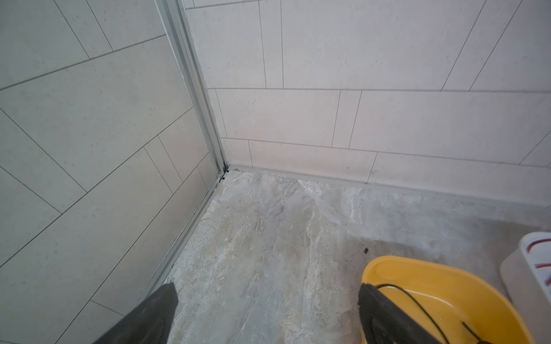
Operator: Using depth, how far is pixel (183, 296) from pixel (62, 253)?
A. 84.3 cm B. 184.3 cm C. 38.5 cm D. 17.6 cm
Robot: D.
Operator: Let me know the depth of pixel (62, 253).
A. 16.4 cm B. 25.8 cm
Robot: B.
Operator: Checking: how far is pixel (353, 265) from pixel (486, 171)?
A. 32.9 cm B. 21.8 cm
Robot: A.
Operator: Estimate the distance from the camera to pixel (486, 171).
A. 38.1 cm B. 24.8 cm
Robot: A.
Operator: Work out how far pixel (353, 265) is from the camera's viewpoint.
A. 32.9 cm B. 61.8 cm
Robot: A.
Operator: Where along the depth axis is pixel (183, 296), counting from the camera?
A. 32.5 cm B. 3.2 cm C. 15.0 cm D. 6.9 cm
Robot: A.
Operator: Check whether the distance from the camera to pixel (232, 328) exceeds 10 cm.
A. Yes B. No
Robot: A.
Operator: depth from camera for pixel (236, 166)
A. 98.4 cm B. 171.6 cm C. 299.3 cm D. 56.4 cm
Robot: D.
